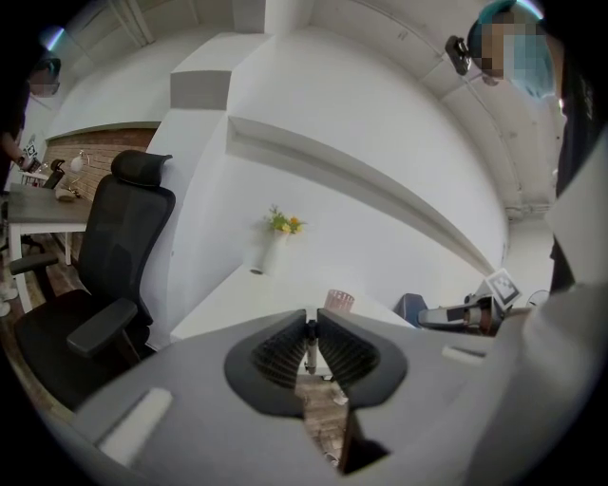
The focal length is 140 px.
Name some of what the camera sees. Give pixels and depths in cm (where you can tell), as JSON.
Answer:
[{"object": "holder", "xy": [339, 301], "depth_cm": 37.7}, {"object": "pen", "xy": [309, 350]}]

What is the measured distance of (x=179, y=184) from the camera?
49.3cm

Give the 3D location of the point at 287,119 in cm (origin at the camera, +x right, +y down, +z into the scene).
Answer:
(-9.2, -62.6, 59.7)

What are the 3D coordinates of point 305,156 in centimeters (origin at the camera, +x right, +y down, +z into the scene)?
(-0.1, -50.9, 77.8)

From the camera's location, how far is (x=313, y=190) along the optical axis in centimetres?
80.0

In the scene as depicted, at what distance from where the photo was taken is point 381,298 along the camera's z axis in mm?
939

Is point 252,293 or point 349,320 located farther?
point 252,293

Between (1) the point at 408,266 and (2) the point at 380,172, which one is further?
(1) the point at 408,266

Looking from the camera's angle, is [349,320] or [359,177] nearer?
[349,320]

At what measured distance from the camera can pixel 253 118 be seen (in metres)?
0.566

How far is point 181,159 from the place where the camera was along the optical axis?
486mm

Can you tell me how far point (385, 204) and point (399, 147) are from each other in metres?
0.392

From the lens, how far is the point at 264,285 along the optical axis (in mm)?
566

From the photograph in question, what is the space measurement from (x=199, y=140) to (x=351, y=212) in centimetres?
90.3

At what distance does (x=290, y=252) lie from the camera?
79.9cm

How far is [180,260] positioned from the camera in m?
0.574

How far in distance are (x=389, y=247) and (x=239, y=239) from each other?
969 mm

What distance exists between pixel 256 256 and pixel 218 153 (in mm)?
607
